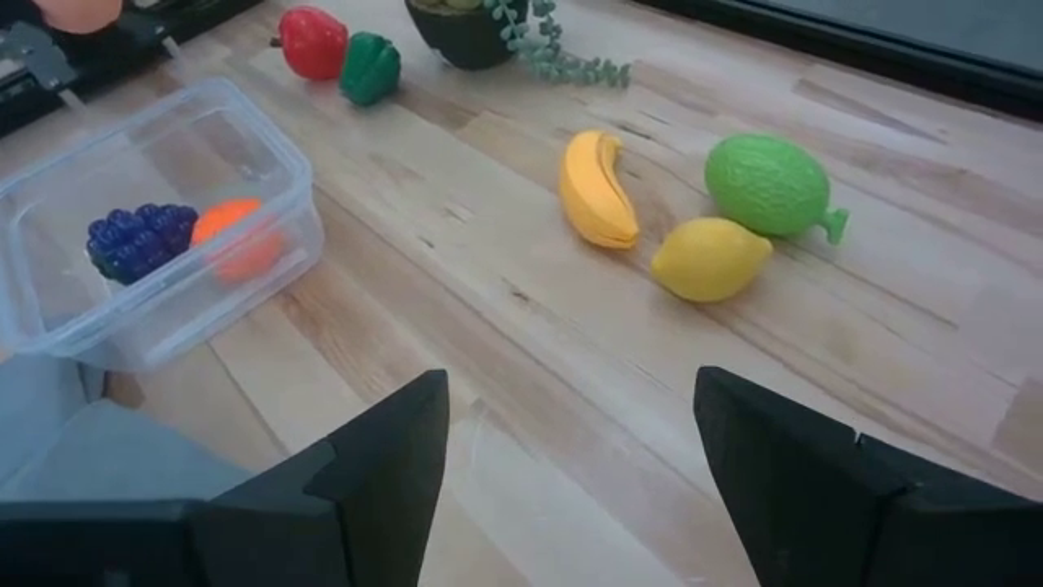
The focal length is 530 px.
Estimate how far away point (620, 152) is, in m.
0.365
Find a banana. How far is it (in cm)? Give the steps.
Location: (595, 186)
Edges: (560, 200), (621, 187)
Size in the image = sqrt((621 - 560)**2 + (200 - 187)**2) = 62 px
Physical size ~ 3.6 cm
Depth = focal length * physical size / size in the image = 530 * 3.6 / 62 = 30.8 cm
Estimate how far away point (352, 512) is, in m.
0.061
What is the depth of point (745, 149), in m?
0.289
